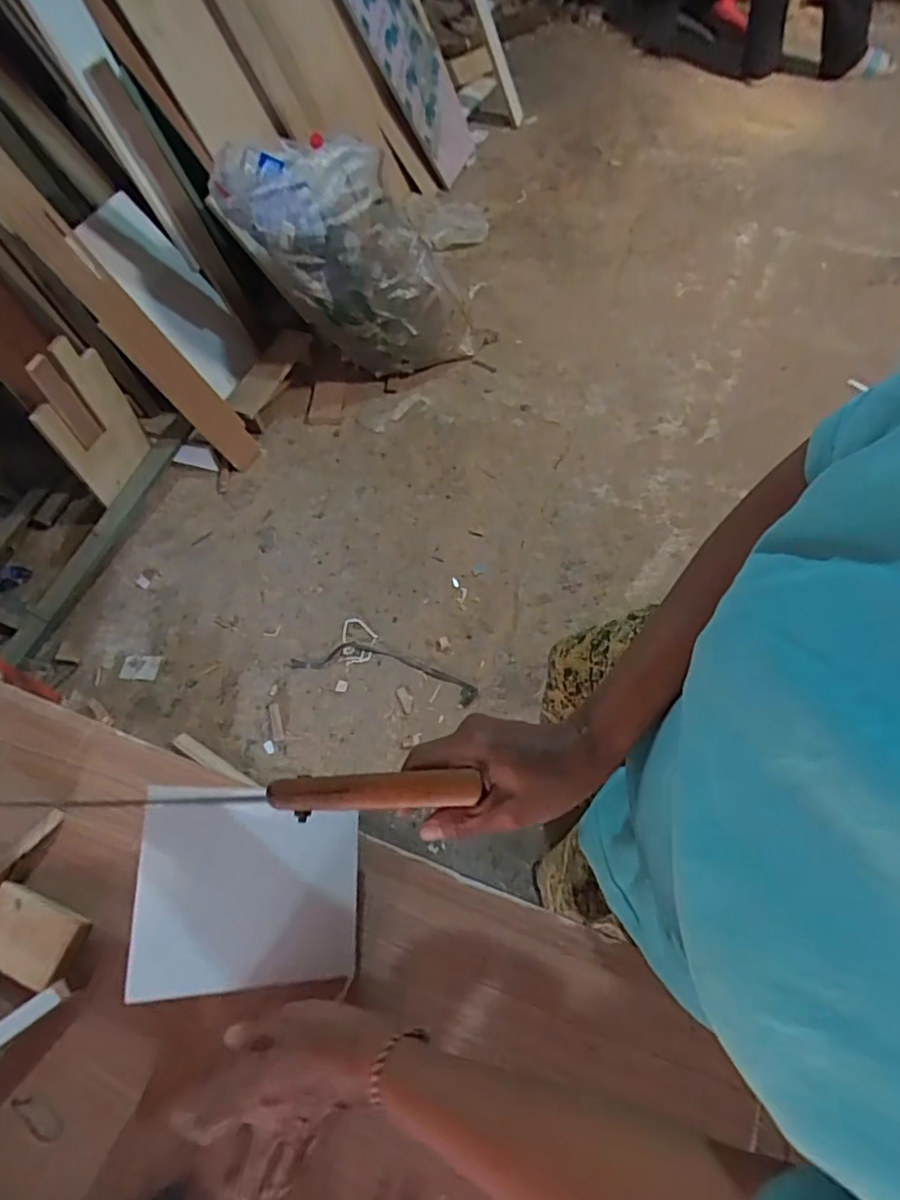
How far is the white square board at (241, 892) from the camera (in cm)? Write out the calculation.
Opposite edges: (134, 902), (358, 902)
Real size ~ 15.7 cm
Apparent size = 358 - 134 = 224 px
Focal length ~ 630 px
Distance from the camera = focal length * real size / apparent size = 630 * 15.7 / 224 = 44.2 cm
